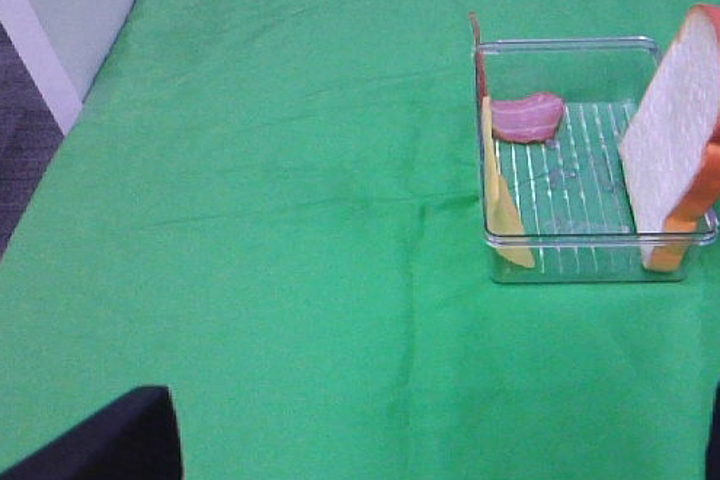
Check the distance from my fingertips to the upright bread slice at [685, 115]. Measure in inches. around 13.0 inches
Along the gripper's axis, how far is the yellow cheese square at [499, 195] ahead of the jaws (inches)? around 11.9 inches
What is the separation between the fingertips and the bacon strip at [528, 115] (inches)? around 17.2 inches
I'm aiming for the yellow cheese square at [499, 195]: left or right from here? right
